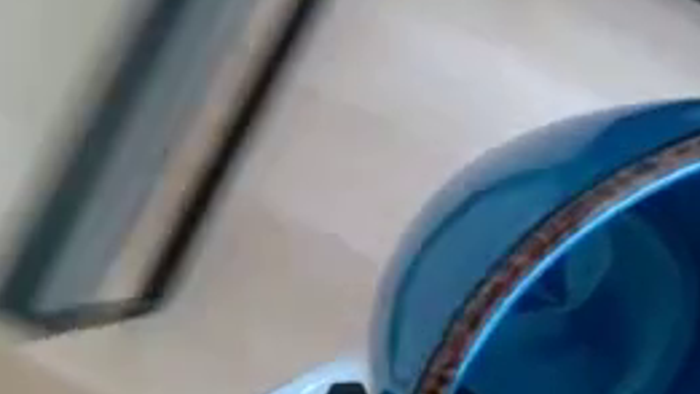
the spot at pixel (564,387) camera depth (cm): 16.7
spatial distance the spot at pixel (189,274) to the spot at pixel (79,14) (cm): 10.9
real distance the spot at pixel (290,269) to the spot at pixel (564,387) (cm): 17.7
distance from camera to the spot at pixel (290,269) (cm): 33.2
